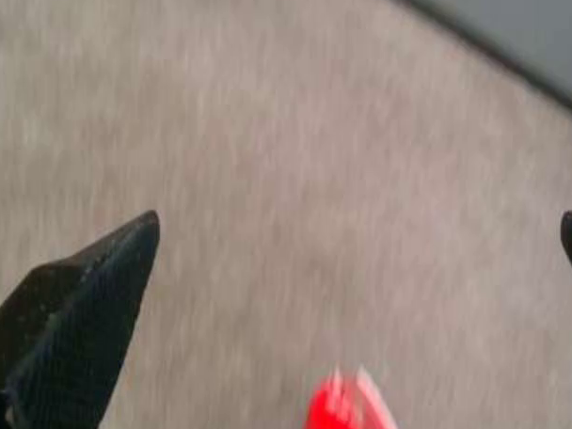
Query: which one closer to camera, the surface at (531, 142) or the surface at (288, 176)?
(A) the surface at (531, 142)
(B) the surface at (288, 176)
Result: B
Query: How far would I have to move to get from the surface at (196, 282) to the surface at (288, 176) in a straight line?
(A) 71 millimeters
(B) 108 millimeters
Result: A
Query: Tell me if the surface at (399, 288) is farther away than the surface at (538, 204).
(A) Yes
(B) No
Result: B
